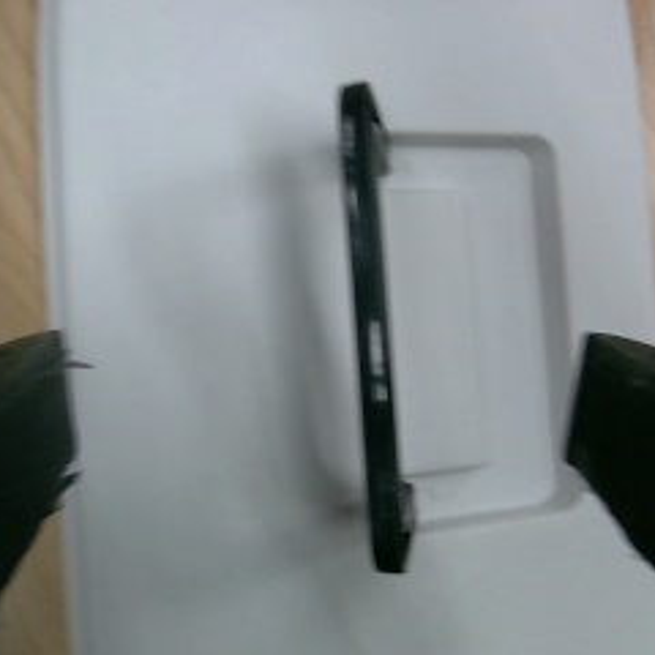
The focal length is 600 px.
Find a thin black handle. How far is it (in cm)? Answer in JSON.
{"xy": [364, 129], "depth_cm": 12.4}
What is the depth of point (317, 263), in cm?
15.9
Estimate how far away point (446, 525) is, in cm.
16.5
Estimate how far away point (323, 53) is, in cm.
16.2
